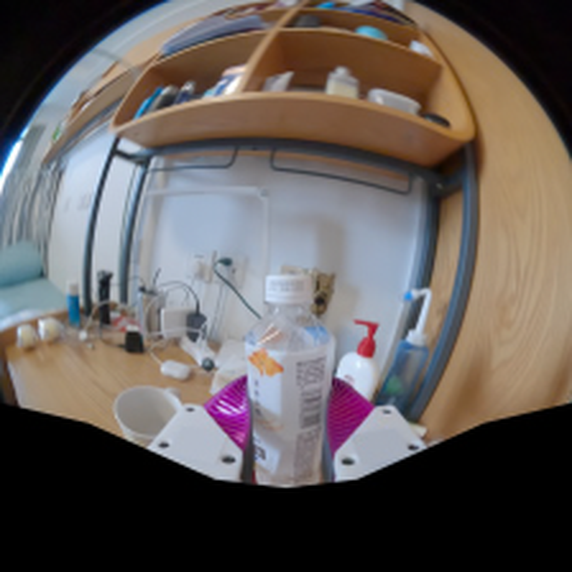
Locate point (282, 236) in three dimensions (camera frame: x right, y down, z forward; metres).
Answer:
(-0.014, -0.128, 0.581)

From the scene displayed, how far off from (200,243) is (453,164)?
0.710m

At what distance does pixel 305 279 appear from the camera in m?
0.110

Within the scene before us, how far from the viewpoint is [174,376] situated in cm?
38.3

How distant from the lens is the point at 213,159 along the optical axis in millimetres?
567

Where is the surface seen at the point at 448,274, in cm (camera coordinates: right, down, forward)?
(36.4, -2.3, 40.8)

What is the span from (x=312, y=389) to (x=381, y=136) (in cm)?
45.3

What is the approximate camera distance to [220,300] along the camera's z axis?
619 mm

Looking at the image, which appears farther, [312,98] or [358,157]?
[358,157]

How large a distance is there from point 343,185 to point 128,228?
0.710 meters

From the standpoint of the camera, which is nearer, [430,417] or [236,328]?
[430,417]

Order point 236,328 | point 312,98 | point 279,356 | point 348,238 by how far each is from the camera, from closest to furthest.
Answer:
point 279,356
point 312,98
point 348,238
point 236,328

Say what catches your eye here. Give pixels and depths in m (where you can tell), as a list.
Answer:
- white printed label (289, 384): 0.098 m
- pale wooden worktop (65, 376)
- white wall (256, 218): 0.586 m
- wooden wall shelf (294, 128): 0.383 m

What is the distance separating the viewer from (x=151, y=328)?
50.4 cm

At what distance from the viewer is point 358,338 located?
22.94 inches

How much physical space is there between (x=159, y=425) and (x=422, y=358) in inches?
18.47

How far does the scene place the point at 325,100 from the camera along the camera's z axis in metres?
0.264

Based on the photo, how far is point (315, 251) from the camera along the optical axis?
574 mm
